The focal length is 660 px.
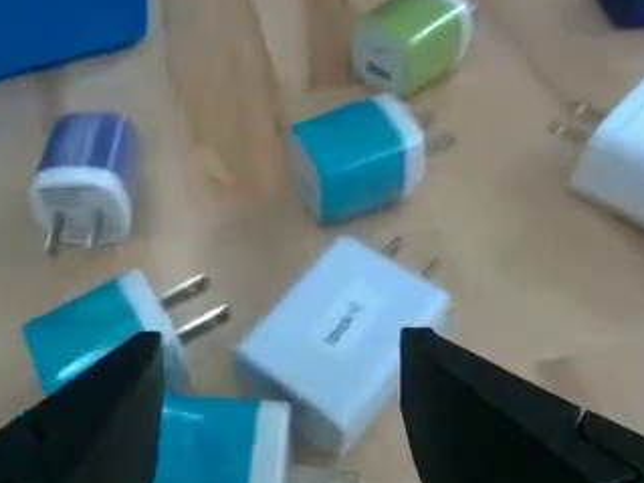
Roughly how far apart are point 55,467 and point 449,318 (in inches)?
5.94

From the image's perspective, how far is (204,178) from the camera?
0.759 feet

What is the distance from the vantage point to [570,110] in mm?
256

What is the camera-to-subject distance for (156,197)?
0.226m

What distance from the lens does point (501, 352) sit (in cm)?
19.1

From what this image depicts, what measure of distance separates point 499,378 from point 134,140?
16.3 centimetres

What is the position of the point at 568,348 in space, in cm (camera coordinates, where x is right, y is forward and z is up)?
(6.7, 19.2, -3.0)

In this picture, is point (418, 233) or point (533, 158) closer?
point (418, 233)

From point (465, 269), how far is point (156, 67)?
15.3 cm

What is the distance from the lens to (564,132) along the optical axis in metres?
0.248

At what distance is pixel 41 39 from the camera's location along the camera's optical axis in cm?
25.6

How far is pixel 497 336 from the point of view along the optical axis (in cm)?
19.4

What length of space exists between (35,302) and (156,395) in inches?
4.81

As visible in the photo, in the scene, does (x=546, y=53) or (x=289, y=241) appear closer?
(x=289, y=241)

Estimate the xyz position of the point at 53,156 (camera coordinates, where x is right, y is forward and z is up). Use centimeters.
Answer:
(-8.4, 19.7, 2.7)

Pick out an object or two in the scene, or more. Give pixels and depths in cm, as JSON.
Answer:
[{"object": "teal charger", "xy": [221, 481], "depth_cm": 13.7}, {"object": "purple charger", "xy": [85, 174], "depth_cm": 19.1}, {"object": "white charger", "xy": [342, 344], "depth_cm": 16.4}]

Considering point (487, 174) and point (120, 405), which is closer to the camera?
point (120, 405)

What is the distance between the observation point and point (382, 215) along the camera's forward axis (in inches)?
8.74
